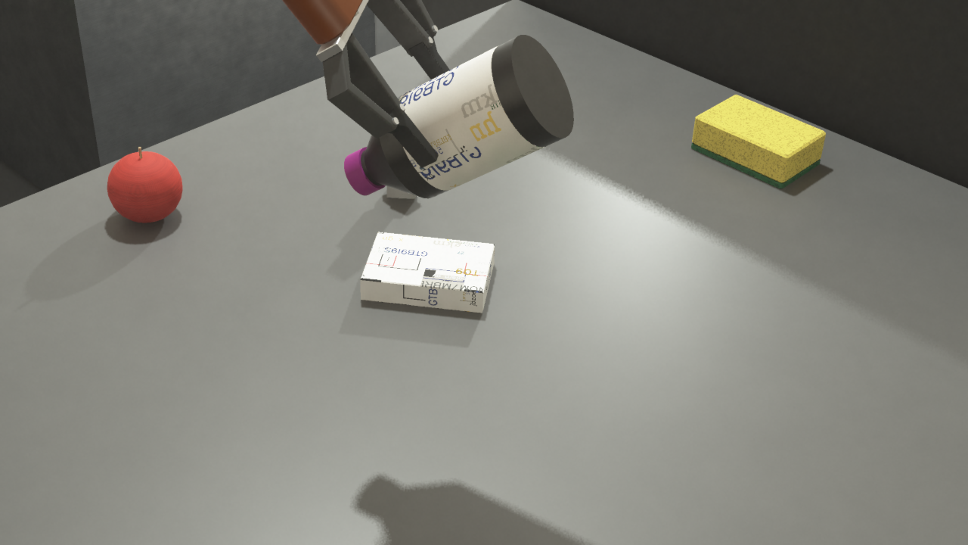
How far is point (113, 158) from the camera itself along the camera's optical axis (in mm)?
2366

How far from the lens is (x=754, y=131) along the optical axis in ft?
4.172

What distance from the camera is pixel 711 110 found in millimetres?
1304

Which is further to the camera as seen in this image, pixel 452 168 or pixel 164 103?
pixel 164 103

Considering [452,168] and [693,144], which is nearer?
[452,168]

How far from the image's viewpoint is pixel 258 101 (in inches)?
100.92

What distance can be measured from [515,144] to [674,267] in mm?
372

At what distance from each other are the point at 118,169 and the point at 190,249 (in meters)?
0.094

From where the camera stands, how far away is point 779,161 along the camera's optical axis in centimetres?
124.3

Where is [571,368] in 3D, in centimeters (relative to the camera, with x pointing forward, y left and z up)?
(102.9, -6.8, -7.5)

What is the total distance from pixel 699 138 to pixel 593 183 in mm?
127

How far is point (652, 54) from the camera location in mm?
1501

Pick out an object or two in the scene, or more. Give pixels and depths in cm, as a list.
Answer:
- bottle (472,122): 80.7 cm
- sponge (758,141): 125.6 cm

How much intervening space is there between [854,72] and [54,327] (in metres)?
0.802

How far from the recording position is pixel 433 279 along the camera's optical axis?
1.082 m

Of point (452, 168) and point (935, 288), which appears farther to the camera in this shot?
point (935, 288)

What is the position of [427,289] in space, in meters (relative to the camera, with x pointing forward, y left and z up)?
(1.076, 0.046, -0.014)

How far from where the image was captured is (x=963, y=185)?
1288 millimetres
